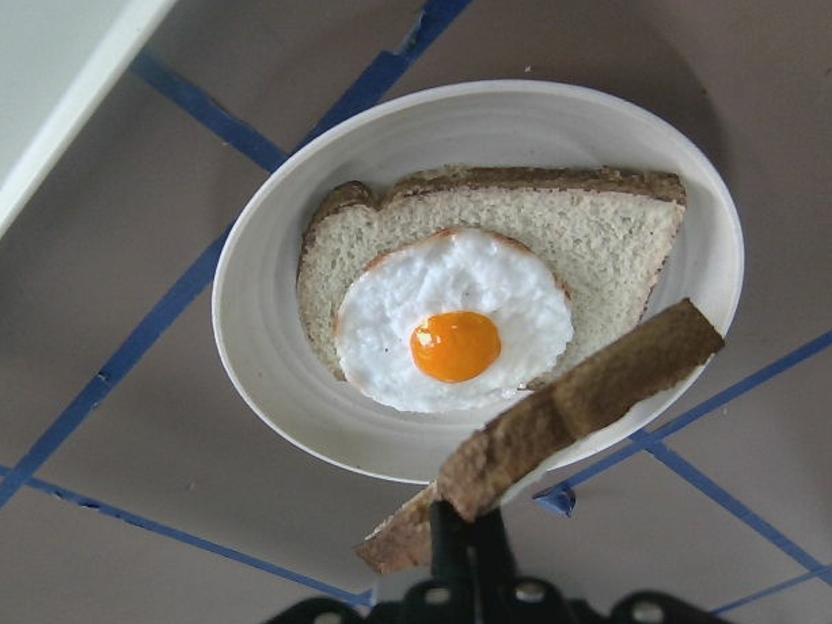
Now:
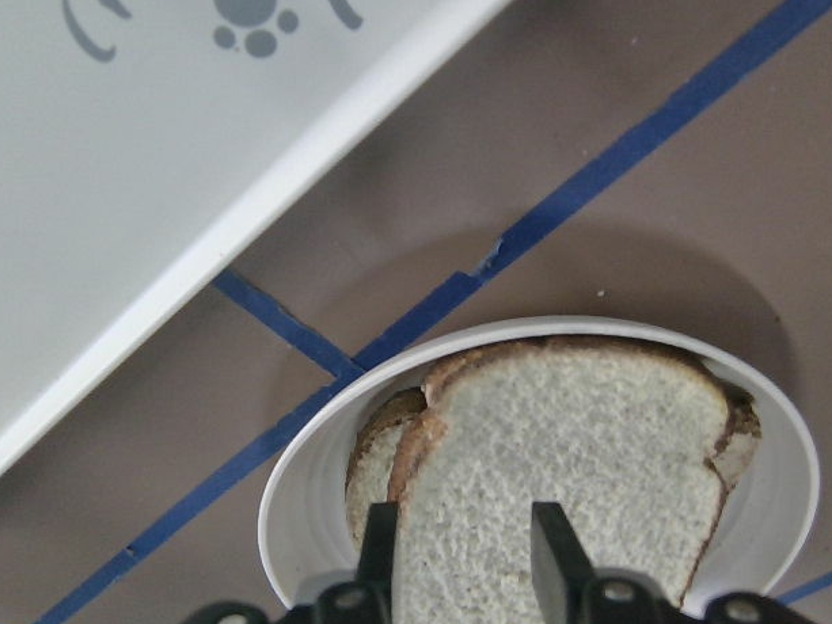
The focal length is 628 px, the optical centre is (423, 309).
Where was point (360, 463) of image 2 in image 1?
[306, 258]
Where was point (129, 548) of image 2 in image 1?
[102, 374]
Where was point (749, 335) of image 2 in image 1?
[677, 111]
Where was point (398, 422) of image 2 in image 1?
[336, 210]
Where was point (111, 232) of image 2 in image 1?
[29, 20]
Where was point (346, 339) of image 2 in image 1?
[281, 134]
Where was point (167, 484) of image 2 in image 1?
[128, 303]
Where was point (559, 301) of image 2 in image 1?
[488, 80]
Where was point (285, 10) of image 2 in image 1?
out of view
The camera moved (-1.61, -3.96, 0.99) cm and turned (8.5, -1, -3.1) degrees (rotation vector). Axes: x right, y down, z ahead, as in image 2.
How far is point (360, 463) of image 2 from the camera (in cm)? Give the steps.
Same point in image 1: (306, 258)
Lens distortion: small
Corrected for the turn = (306, 258) rotated by (-8.5, 1, 3.1) degrees = (318, 345)
Parallax in y = 345 - 463 = -118 px
Pixels from centre = 345 - 309 = 36 px
Depth = (focal length * move down - pixels from centre * move ahead) / parallax = (628 * (-3.96) - 36 * 0.99) / (-118) = (-2486.88 - 35.64) / (-118) = -2522.52 / (-118) = 21.4 cm
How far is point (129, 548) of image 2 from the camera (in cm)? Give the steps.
Same point in image 1: (102, 374)
Lens distortion: small
Corrected for the turn = (102, 374) rotated by (-8.5, 1, 3.1) degrees = (102, 452)
Parallax in y = 452 - 548 = -96 px
Pixels from centre = 452 - 309 = 143 px
Depth = (focal length * move down - pixels from centre * move ahead) / parallax = (628 * (-3.96) - 143 * 0.99) / (-96) = (-2486.88 - 141.57) / (-96) = -2628.45 / (-96) = 27.4 cm
